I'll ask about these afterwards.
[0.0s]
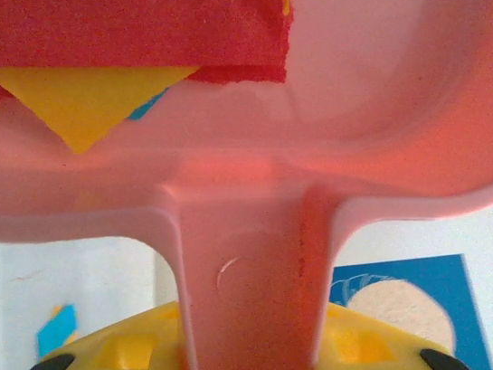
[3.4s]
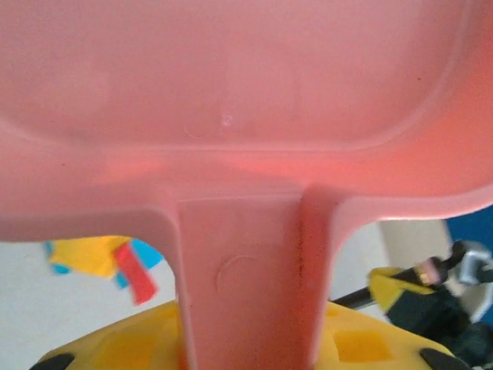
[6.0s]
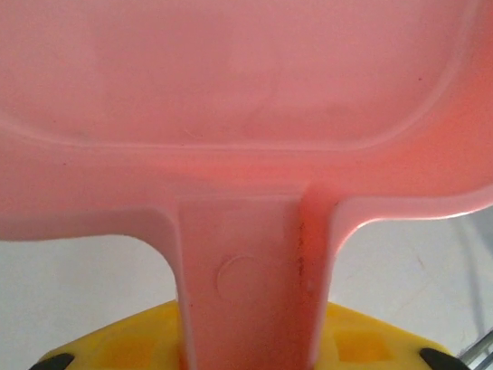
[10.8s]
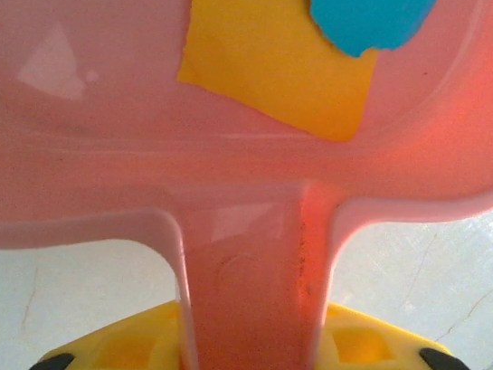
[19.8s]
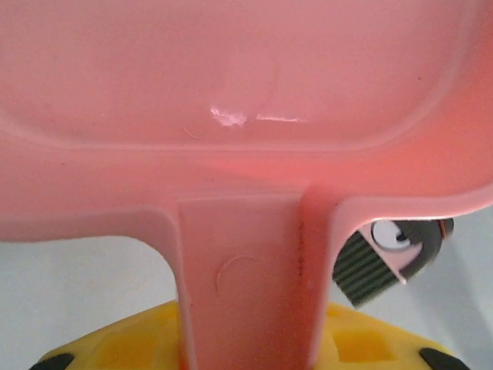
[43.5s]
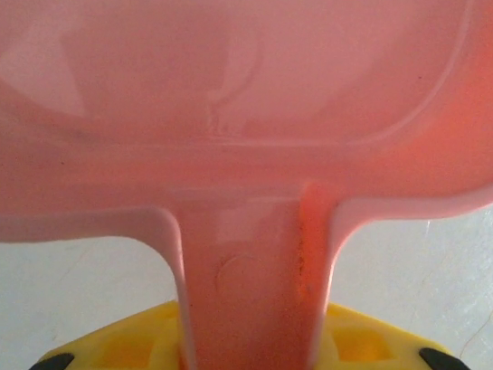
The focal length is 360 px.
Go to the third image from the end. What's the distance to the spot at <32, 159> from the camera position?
It's about 7.3 cm away.

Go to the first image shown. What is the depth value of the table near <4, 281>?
42.1 cm from the camera.

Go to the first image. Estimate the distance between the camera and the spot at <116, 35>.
Approximately 7.3 cm.

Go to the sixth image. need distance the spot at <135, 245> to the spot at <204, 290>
The distance is about 10.6 cm.

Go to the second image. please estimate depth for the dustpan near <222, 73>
It's 8.2 cm away.

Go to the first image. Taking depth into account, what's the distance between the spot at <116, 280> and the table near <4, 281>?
About 28.2 cm apart.

